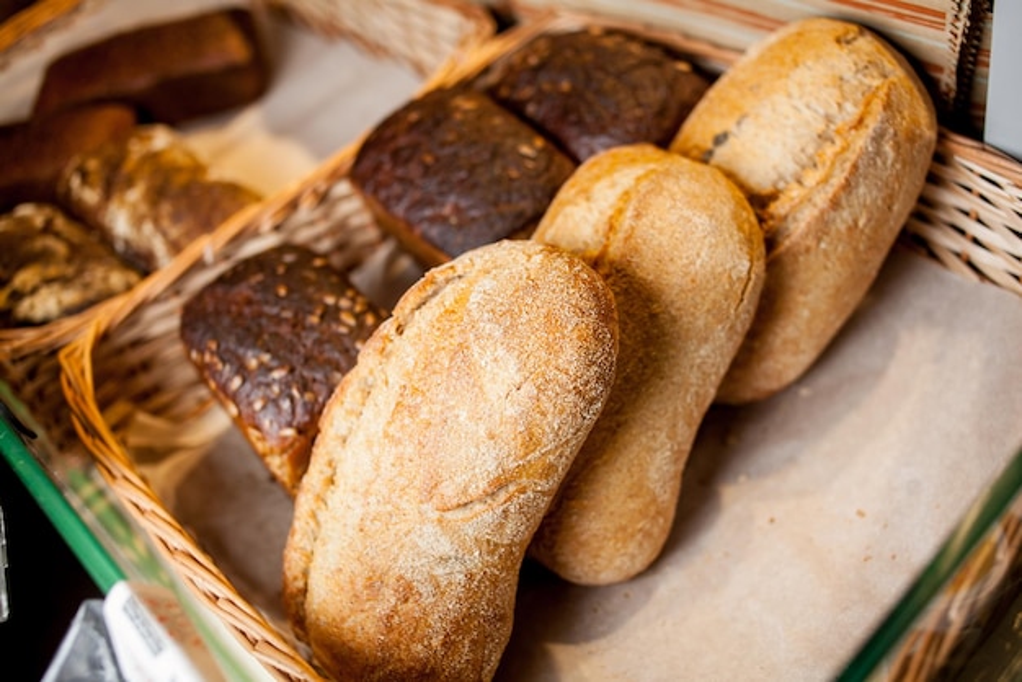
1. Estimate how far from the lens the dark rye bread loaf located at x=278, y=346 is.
702mm
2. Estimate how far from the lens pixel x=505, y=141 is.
750mm
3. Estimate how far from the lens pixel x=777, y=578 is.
673mm
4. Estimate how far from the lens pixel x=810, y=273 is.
684mm
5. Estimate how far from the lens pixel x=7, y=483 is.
598mm
